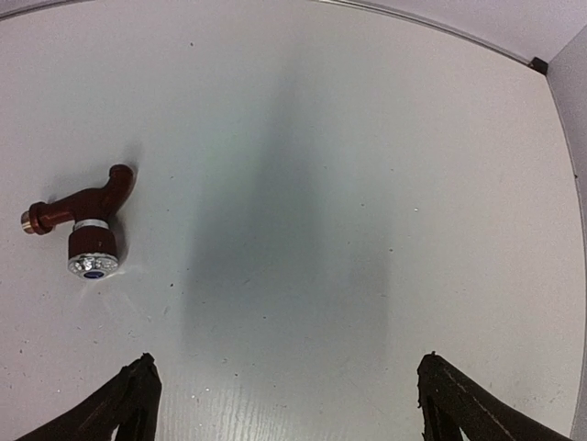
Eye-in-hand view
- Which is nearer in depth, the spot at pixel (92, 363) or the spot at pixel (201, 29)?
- The spot at pixel (92, 363)
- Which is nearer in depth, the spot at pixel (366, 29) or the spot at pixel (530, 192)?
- The spot at pixel (530, 192)
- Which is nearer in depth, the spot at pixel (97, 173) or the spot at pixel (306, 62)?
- The spot at pixel (97, 173)
